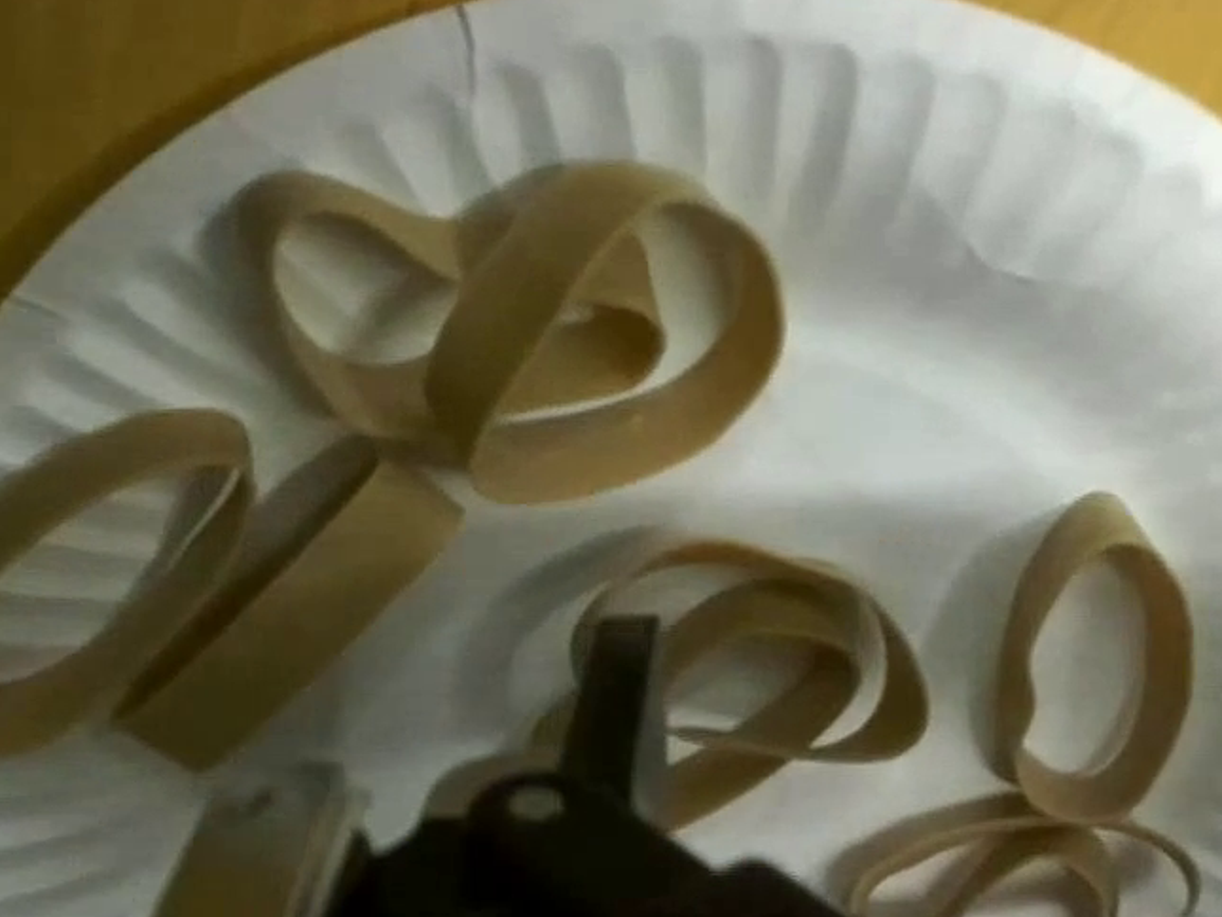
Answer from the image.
To fit around the tan strip at (1080, 796), the fingers should spread 1.2 inches.
Of the tan strip at (1080, 796) and the round white ribbed paper plate, the one nearer the lens is the round white ribbed paper plate.
